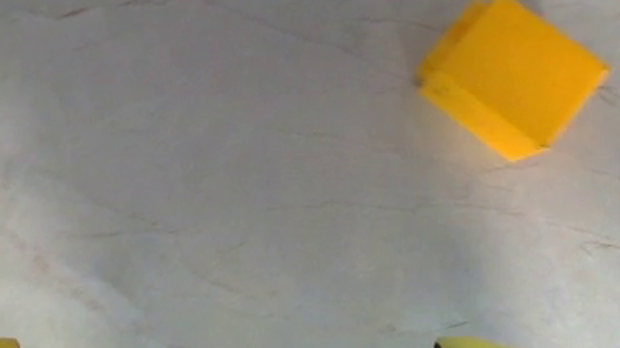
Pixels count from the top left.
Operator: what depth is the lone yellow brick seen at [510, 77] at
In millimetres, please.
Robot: 189 mm.
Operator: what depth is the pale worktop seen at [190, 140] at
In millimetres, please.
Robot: 231 mm.
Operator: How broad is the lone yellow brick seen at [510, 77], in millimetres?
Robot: 43 mm.
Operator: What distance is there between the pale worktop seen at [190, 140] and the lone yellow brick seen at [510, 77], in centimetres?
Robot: 10.5 cm.
